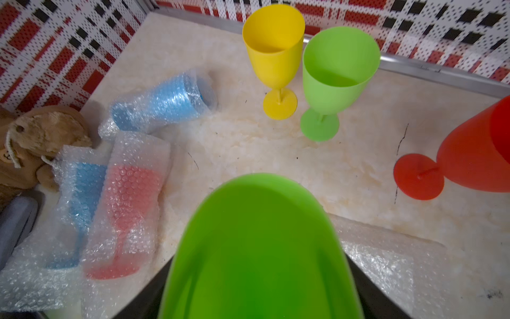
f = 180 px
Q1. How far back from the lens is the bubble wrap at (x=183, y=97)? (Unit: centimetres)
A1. ~34.6 cm

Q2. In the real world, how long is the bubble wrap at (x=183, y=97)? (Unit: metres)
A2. ~0.240 m

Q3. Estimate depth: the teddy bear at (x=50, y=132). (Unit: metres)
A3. ~0.375 m

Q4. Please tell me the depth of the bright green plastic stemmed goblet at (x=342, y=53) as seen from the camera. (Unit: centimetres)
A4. ~23.9 cm

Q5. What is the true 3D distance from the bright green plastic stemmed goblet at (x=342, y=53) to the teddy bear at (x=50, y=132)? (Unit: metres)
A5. ~0.571 m

